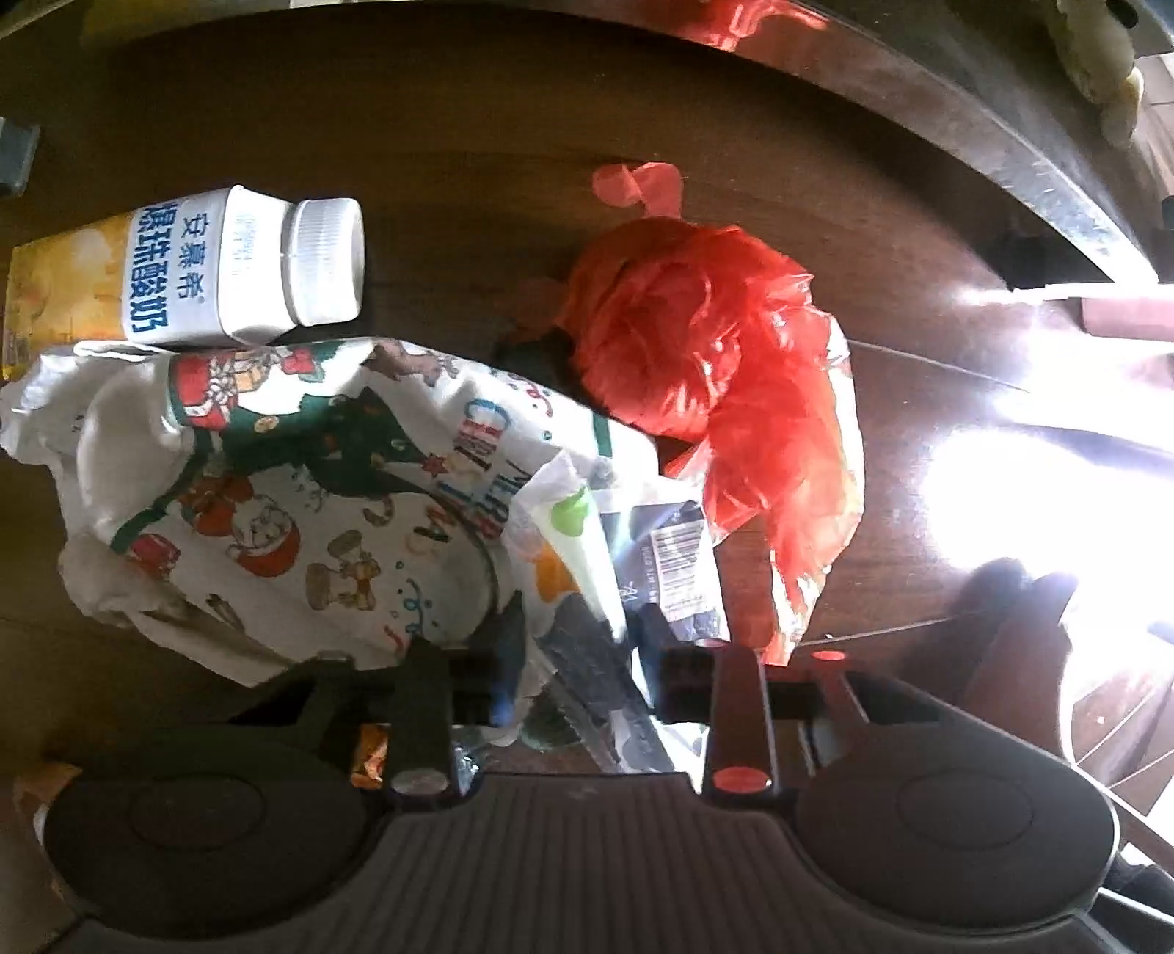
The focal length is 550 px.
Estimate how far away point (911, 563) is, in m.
0.264
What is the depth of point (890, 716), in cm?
7.5
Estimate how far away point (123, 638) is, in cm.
17.7
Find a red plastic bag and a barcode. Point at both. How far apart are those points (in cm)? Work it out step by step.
Red plastic bag: at (698, 332), depth ≈ 15.8 cm
Barcode: at (674, 544), depth ≈ 16.9 cm
Gap across the image ≈ 6.5 cm
Depth gap = 16.9 − 15.8 = 1.1 cm
Total distance = √(gap across the image² + depth gap²) = √(6.5² + 1.1²) = 6.6 cm
